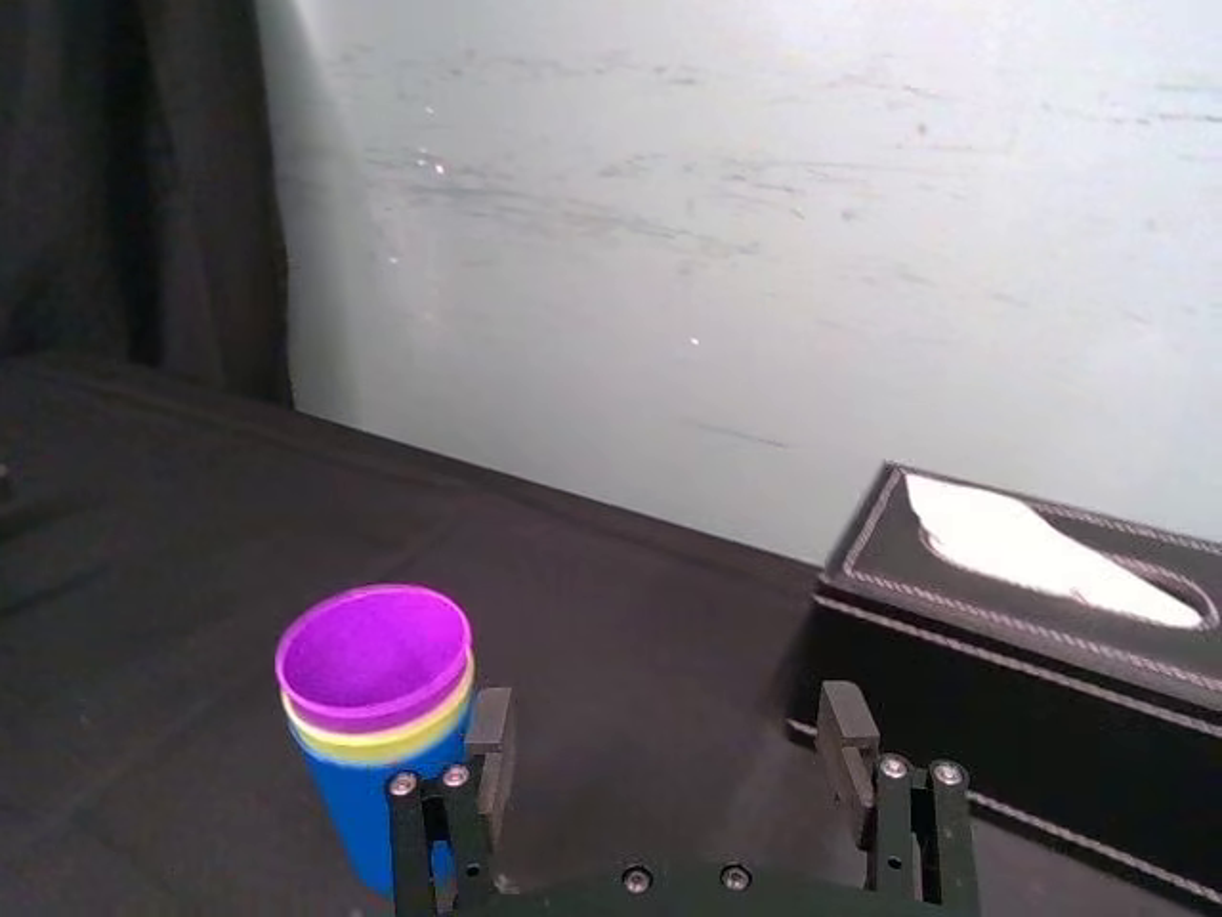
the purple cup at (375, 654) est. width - 0.063 m.
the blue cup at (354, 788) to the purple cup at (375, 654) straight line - 0.051 m.
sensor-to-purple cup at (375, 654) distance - 0.284 m.
